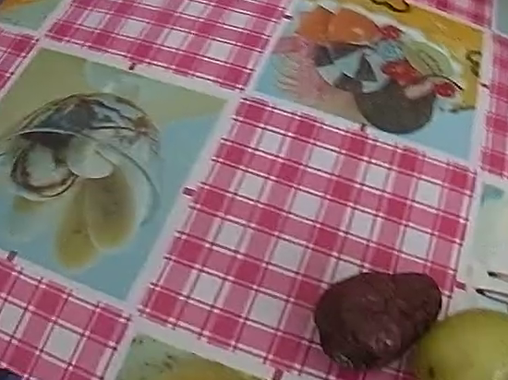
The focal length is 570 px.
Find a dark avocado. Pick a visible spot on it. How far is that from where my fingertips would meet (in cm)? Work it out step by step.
Where the fingertips would meet: at (257, 354), depth ≈ 13.1 cm
Dark avocado: at (377, 319), depth ≈ 18.8 cm
Ahead = object depth - fingertip depth = 18.8 - 13.1 = 5.7 cm
Right of the fingertips ≈ 4.1 cm
Down from the fingertips ≈ 0.4 cm
Total distance = √(ahead² + right² + down²) = √(5.7² + 4.1² + 0.4²) = 7.0 cm
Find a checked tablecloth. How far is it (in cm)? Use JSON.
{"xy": [324, 185], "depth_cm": 24.9}
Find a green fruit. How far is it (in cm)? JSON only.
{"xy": [477, 356], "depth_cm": 17.9}
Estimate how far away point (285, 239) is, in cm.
23.4
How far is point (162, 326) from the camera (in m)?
0.21
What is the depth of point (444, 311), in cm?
22.2
